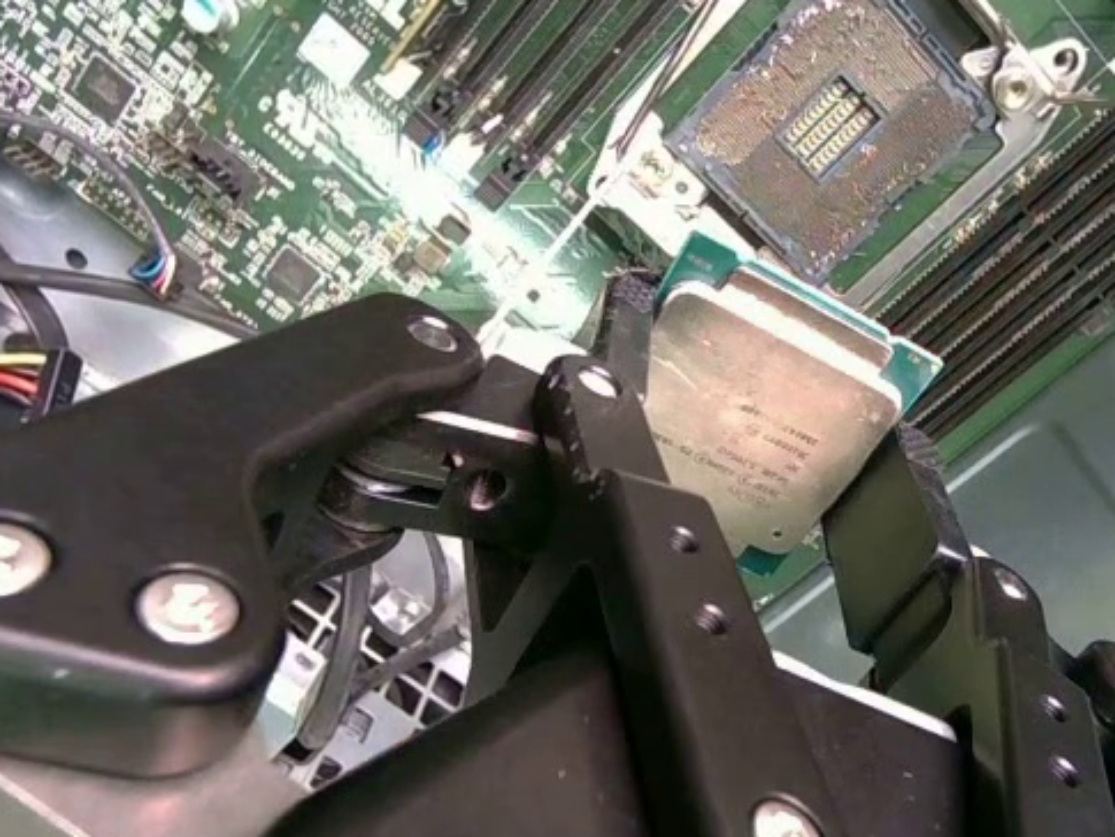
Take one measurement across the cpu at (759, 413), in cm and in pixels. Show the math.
Actual size: about 4.0 cm
Endpoints: (651, 349), (856, 472)
Size in pixels = sqrt((856 - 651)^2 + (472 - 349)^2) = 239 px
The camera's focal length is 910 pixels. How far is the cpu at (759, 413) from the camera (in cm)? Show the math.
Distance from the camera = focal length * actual size / size in pixels = 910 * 4.0 / 239 = 15.2 cm
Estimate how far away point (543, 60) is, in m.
0.206
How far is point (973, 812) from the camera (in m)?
0.086
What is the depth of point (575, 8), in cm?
20.1
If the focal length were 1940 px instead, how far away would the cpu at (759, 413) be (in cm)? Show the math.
Distance from the camera = focal length * actual size / size in pixels = 1940 * 4.0 / 239 = 32.5 cm
